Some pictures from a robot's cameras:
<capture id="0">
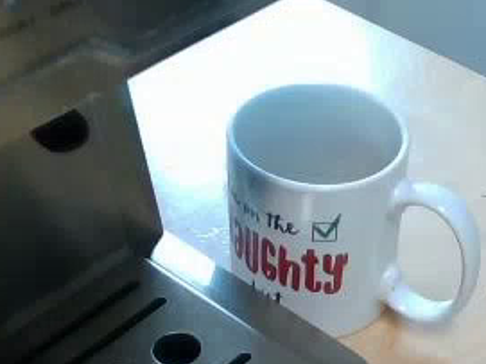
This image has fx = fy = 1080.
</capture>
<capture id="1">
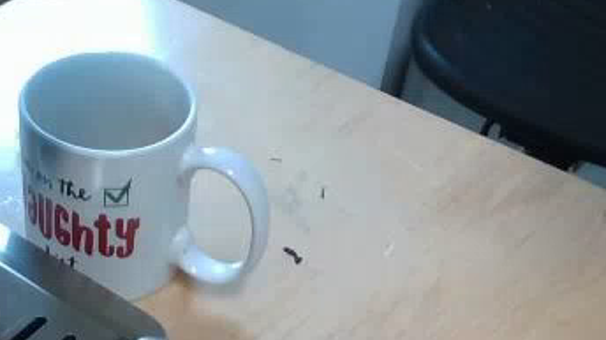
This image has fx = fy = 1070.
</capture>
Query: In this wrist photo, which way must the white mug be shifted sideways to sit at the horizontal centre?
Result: right
